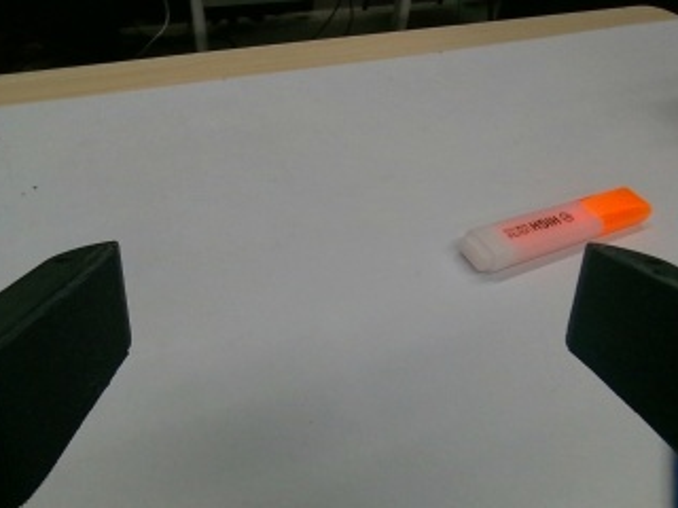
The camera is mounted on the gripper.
What gripper opening do I need for the orange highlighter near (556, 225) (millimetres)? Answer in a sentence.
Answer:
Width-wise, the orange highlighter near (556, 225) comes in at 23mm.
Could you estimate how far the orange highlighter near (556, 225) is from the camera (millimetres)? Answer in a sentence.
Answer:
From where the picture was taken, the orange highlighter near (556, 225) is about 246mm away.
